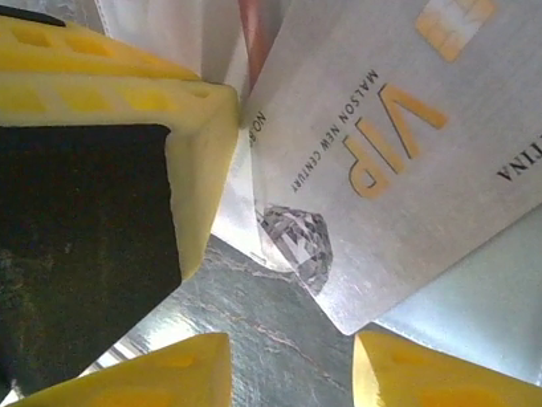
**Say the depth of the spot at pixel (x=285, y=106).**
about 4 inches

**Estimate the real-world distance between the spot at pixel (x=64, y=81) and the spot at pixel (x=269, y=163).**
about 2 inches

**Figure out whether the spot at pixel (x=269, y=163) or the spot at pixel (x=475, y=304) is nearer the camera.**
the spot at pixel (x=475, y=304)

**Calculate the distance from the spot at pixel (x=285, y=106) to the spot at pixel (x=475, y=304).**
about 2 inches

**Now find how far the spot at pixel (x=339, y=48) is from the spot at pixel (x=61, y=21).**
about 3 inches

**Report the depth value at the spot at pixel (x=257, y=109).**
about 4 inches

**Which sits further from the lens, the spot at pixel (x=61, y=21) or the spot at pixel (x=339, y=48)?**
the spot at pixel (x=61, y=21)

